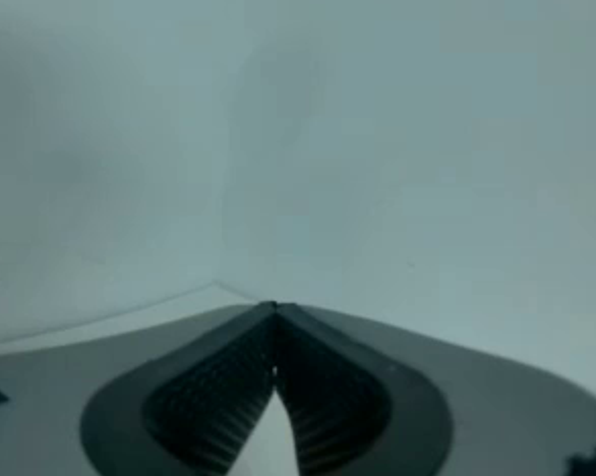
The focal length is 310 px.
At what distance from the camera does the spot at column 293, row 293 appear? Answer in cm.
59.6 centimeters
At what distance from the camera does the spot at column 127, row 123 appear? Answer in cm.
45.1 centimeters
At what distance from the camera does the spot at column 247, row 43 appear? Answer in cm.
56.7 centimeters
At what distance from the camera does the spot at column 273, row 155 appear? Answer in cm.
57.5 centimeters
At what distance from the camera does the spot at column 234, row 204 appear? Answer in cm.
64.8 centimeters
